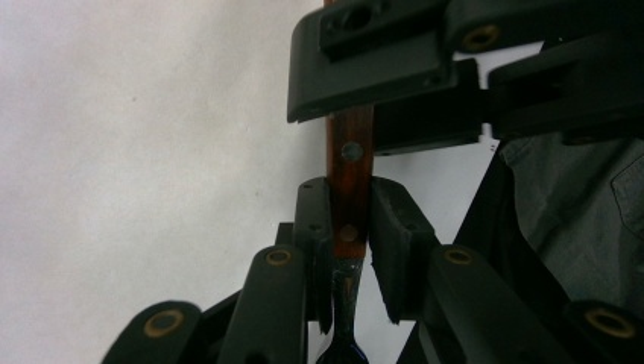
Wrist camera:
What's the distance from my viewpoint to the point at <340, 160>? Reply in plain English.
Close to 8.3 centimetres.
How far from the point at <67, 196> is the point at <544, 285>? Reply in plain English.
Around 27.0 centimetres.
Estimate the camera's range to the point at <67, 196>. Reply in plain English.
Depth: 11.7 centimetres.
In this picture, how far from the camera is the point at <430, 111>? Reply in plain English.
Around 10.0 centimetres.
